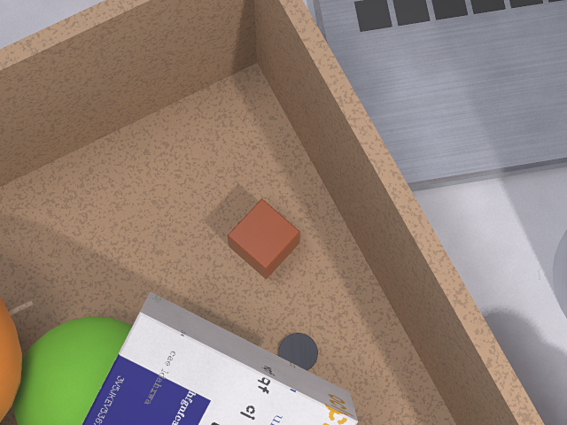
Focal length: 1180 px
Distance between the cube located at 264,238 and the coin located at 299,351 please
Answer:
About 5.5 cm, straight-line.
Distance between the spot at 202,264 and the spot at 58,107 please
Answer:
About 10.2 cm, straight-line.
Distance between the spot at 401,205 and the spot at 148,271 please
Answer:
About 15.9 cm, straight-line.
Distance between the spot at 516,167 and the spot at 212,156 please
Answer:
About 14.6 cm, straight-line.
